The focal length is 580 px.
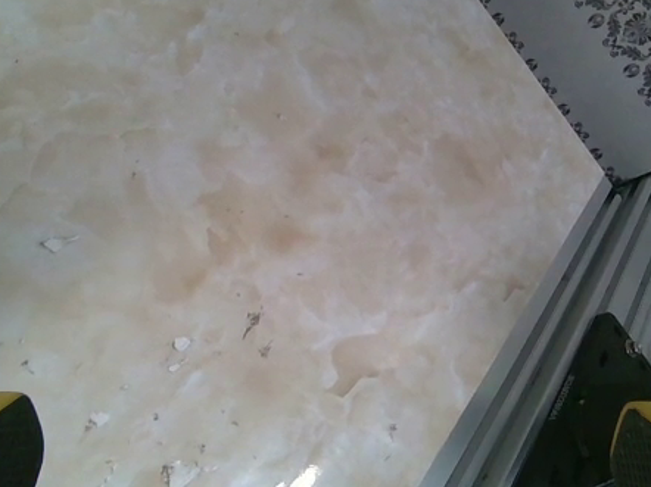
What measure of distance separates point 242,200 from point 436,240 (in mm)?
143

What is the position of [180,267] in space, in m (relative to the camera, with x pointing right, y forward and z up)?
(-0.071, 0.285, -0.011)

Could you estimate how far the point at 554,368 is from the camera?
41.2cm

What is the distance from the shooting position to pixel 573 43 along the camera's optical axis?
569mm

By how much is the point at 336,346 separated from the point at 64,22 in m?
0.222

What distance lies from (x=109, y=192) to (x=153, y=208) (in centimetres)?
2.2

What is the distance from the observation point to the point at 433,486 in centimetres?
32.7

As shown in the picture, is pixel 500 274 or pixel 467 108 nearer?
pixel 500 274

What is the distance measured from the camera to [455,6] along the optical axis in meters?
0.498

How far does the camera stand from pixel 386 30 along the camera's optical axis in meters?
0.434

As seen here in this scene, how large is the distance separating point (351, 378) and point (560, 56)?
43.8cm

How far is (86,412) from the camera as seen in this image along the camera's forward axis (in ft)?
0.795

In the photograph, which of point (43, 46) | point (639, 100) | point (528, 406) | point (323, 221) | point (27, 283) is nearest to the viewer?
point (27, 283)

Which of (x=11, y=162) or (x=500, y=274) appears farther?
(x=500, y=274)

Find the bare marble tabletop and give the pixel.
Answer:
(274, 180)

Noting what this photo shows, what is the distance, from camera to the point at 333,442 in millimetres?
301

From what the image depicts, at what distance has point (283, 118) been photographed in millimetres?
351

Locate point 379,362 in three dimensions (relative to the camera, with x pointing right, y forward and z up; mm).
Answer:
(31, 333, -67)
